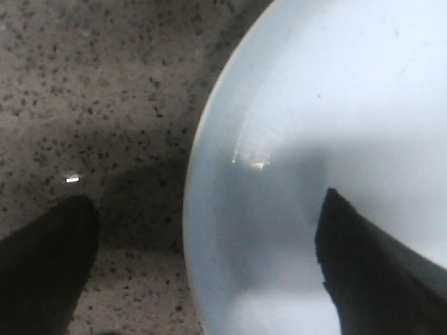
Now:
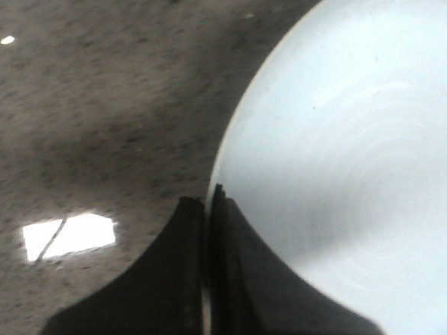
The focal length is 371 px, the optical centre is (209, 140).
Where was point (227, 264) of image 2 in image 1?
on the gripper
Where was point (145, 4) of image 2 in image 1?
out of view
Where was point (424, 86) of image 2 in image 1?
out of view
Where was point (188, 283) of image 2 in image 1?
on the gripper
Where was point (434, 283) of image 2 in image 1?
out of view
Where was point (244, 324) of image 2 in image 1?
on the gripper
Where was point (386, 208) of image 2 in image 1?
out of view
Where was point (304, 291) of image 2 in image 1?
on the gripper
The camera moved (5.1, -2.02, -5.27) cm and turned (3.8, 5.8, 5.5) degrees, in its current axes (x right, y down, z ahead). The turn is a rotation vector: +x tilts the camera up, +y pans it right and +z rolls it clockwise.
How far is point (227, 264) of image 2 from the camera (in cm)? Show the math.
In image 1: it moves with the camera, so can't triangulate
Estimated depth ≈ 8.4 cm
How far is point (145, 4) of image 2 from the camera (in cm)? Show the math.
In image 1: out of view, so can't triangulate
Estimated depth ≈ 18.2 cm
